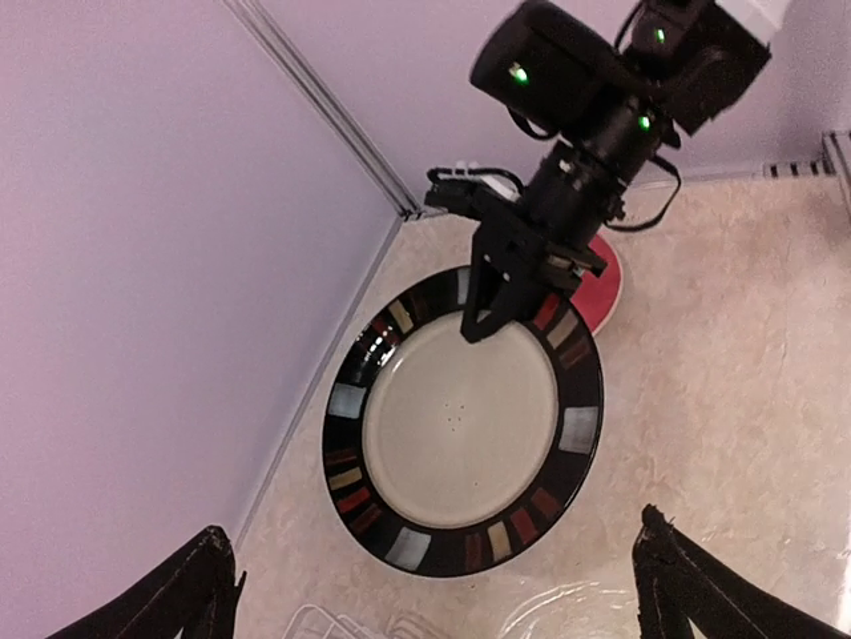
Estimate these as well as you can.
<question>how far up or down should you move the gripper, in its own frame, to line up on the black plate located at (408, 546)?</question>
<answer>Down by 17.3 centimeters.</answer>
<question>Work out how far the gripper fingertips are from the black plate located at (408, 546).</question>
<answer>21.6 centimeters.</answer>
